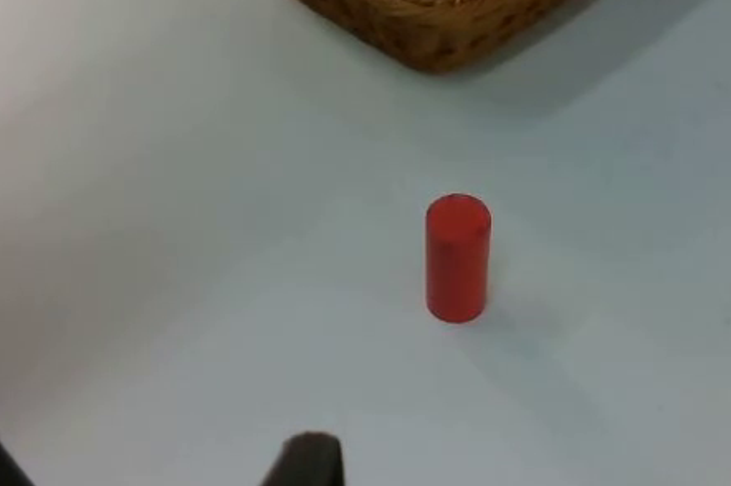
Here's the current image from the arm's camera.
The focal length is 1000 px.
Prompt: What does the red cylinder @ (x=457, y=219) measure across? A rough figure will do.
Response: 3 centimeters

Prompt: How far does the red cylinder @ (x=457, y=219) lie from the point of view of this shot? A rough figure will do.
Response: Estimated at 44 centimeters.

